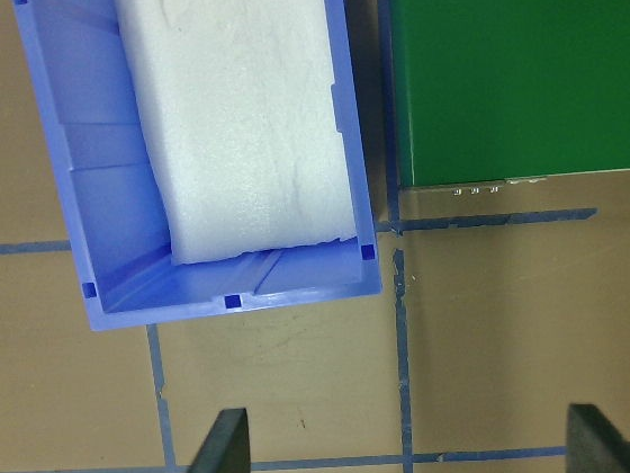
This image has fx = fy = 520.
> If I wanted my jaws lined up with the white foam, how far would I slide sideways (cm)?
Left 12.6cm
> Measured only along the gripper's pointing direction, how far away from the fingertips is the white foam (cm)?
28.5cm
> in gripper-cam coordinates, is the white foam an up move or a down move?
Up
